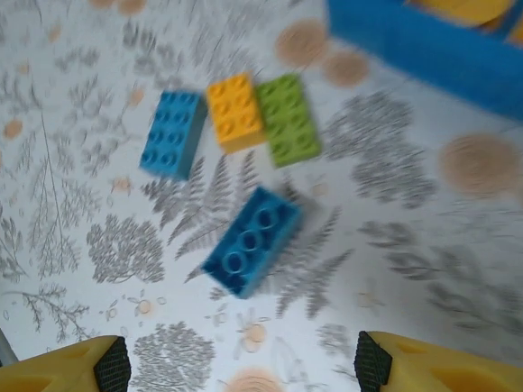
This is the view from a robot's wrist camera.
Input: Whether the green brick @ (288, 119) is to the gripper's right. True or false?
Output: true
Input: How deep is the green brick @ (288, 119) relative to the fingertips, in the gripper's pointing direction (m)?
Output: 0.174 m
Input: In the wrist view, how should the gripper be shifted to sit in line with the orange brick @ (236, 110) (m)?
Output: left by 0.001 m and up by 0.035 m
Input: For this image, determine the depth of the orange brick @ (236, 110). Measure in m.
Output: 0.241 m
Input: What forward advance puts the fingertips level with the blue brick @ (250, 241) (m)?
Output: 0.118 m
